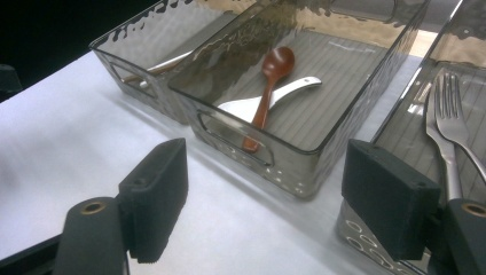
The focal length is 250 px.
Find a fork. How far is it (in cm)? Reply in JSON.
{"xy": [449, 117], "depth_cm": 24.2}
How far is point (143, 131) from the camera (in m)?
0.31
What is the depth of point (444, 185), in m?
0.21
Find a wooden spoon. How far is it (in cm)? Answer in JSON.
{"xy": [279, 61], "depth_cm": 31.5}
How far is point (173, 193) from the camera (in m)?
0.08
